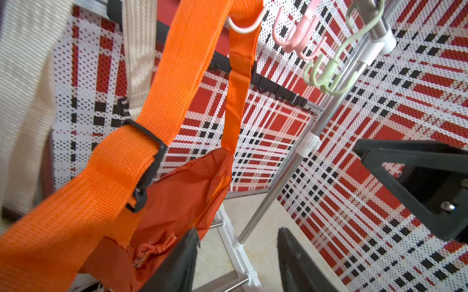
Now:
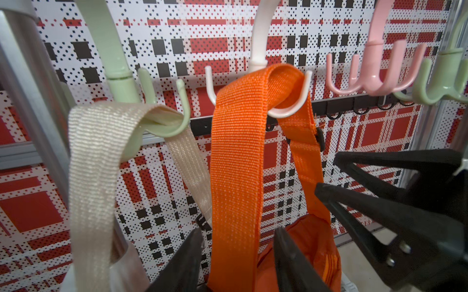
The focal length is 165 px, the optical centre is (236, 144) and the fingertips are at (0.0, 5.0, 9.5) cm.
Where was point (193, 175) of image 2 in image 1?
[138, 43]
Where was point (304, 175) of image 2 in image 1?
[230, 106]
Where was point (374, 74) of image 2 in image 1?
[298, 38]
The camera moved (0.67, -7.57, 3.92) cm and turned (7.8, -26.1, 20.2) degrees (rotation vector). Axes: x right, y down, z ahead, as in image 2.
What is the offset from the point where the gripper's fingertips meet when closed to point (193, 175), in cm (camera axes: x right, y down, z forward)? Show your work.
Match in image 1: (138, 43)
Lens distortion: small, but non-square pixels can throw off triangulation
Depth by eye ≈ 16.0 cm
Right of the camera ≈ -4.1 cm
Down from the camera ≈ 2.8 cm
From the fingertips = (right, down, depth) − fingertips = (-4.1, 2.8, 16.0) − (0.0, 5.0, 9.5) = (-4.1, -2.2, 6.5) cm
Between the fingers? no
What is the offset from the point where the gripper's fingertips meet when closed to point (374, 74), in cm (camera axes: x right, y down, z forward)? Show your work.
Match in image 1: (298, 38)
Lens distortion: small
With the camera's turn undone = (298, 38) rotated by (-7.8, 26.1, -20.2) degrees = (345, 14)
Disparity in y = 14 − 74 = -60 px
Pixels from centre = 14 − 144 = -130 px
Depth = (focal length × move down − pixels from centre × move ahead) ÷ disparity = (165 × (-7.57) − (-130) × 3.92) ÷ (-60) = (-1249.05 − (-509.6)) ÷ (-60) = -739.45 ÷ (-60) = 12.3 cm
Right of the camera ≈ 10.3 cm
Down from the camera ≈ -4.9 cm
From the fingertips = (right, down, depth) − fingertips = (10.3, -4.9, 12.3) − (0.0, 5.0, 9.5) = (10.3, -9.9, 2.8) cm
Between the fingers? no
